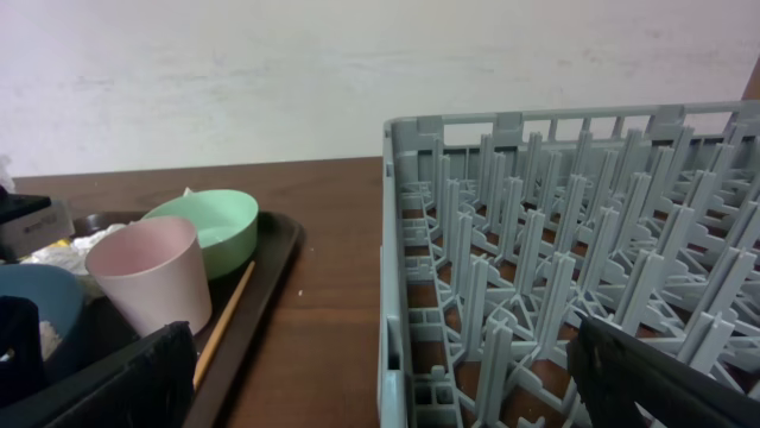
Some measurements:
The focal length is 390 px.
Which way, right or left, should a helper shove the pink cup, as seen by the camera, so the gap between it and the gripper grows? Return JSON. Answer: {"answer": "left"}
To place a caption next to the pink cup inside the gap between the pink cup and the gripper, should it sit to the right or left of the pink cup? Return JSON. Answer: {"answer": "right"}
